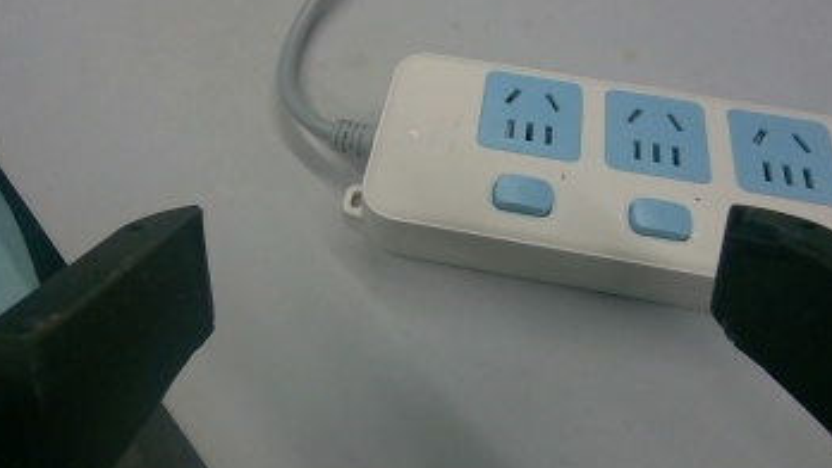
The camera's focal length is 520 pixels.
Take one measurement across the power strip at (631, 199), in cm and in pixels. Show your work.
Physical size ≈ 7.3 cm
Edges: (616, 292), (649, 90)
Size in pixels = √((649 - 616)² + (292 - 90)²) = 205 px
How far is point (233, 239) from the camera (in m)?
0.187
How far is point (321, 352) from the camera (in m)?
0.168
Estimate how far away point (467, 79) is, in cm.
18.7
